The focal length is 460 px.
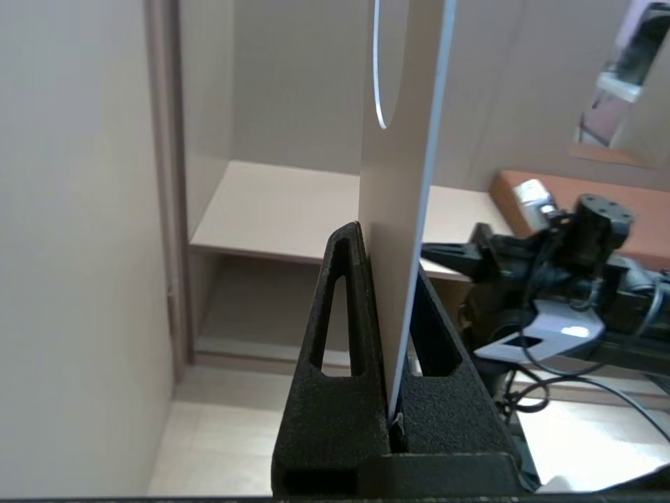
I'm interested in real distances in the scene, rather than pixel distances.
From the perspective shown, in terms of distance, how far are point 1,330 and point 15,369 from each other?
0.051m

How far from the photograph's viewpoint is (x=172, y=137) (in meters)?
0.837

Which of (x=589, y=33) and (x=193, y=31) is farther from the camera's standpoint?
(x=589, y=33)

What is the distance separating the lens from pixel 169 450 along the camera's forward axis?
105.0cm

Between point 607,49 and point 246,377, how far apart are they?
131.7 centimetres

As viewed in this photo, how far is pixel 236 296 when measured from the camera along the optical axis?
1.413 metres

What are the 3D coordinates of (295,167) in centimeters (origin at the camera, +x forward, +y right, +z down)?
(136.2, -12.2, -25.1)

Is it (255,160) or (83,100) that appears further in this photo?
(255,160)

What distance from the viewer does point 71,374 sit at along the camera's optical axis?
557 millimetres

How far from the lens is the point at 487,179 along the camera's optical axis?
1458 millimetres

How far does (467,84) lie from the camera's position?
1283 mm

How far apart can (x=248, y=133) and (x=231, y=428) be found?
0.791 meters

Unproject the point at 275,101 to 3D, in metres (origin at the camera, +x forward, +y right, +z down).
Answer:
(1.236, -0.166, -0.406)

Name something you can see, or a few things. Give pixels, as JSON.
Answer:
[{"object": "sign", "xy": [397, 175]}]

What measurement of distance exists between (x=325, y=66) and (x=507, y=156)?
0.625 metres

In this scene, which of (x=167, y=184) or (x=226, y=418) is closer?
(x=167, y=184)

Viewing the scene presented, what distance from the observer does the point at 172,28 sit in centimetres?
73.3

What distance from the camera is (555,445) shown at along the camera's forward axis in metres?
1.260
